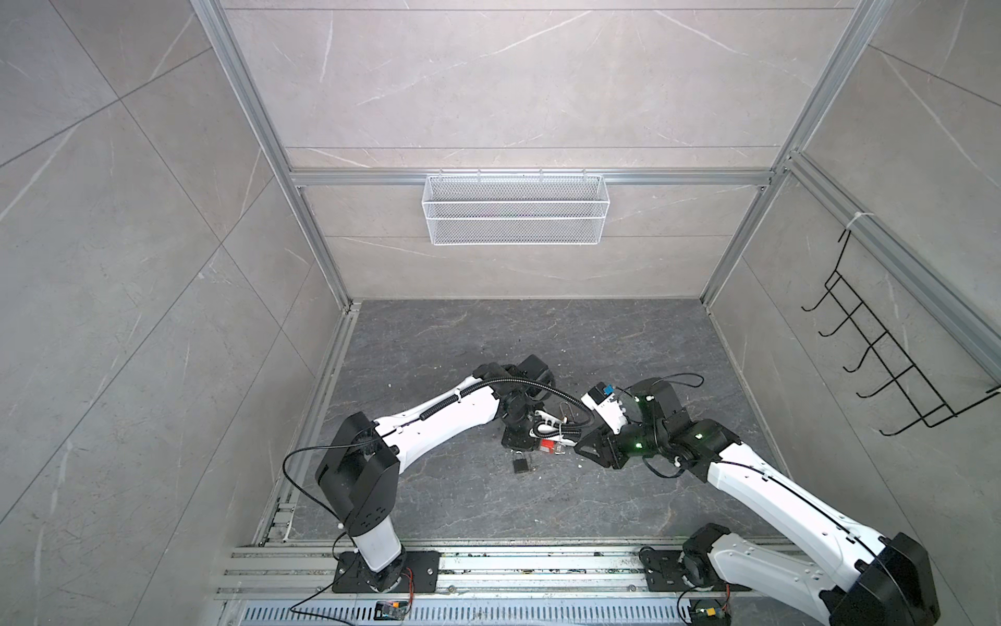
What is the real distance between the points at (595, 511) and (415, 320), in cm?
73.8
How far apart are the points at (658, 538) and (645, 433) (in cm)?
30.6
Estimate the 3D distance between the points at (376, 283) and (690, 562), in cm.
108.3
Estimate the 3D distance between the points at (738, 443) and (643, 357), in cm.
55.2
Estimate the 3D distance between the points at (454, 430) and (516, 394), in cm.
11.6
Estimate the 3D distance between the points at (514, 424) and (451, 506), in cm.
29.1
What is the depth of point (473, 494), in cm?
85.3
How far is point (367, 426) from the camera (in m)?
0.469
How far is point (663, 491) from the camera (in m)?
0.858
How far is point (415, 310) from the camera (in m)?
1.215
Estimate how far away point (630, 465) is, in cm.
89.5
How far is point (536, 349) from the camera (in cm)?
110.4
